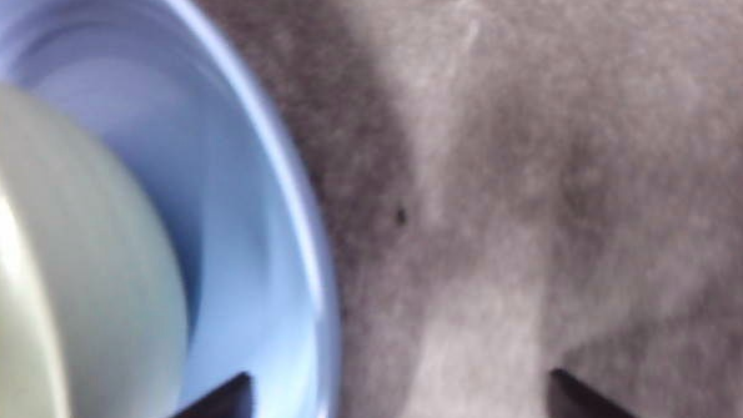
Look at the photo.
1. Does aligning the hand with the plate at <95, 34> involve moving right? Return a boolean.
False
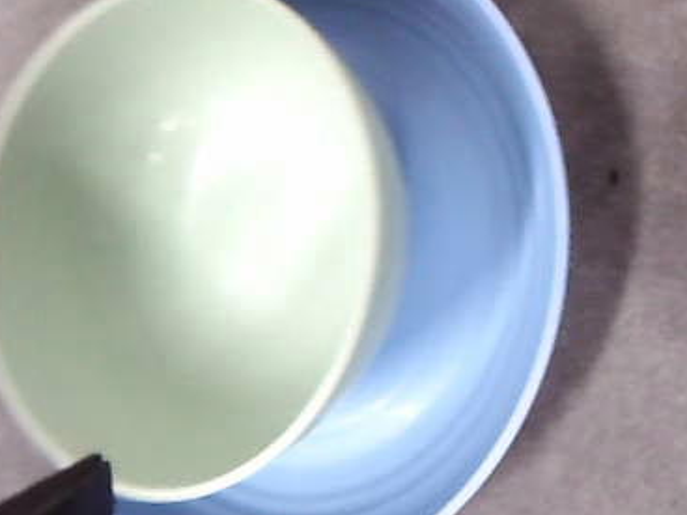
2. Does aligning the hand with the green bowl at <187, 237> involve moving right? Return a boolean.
False
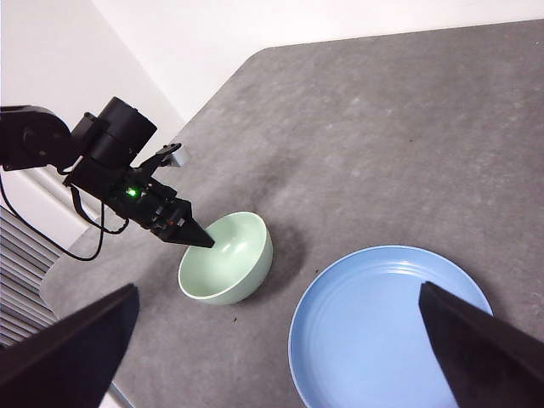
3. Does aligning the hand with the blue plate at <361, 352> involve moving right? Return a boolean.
True
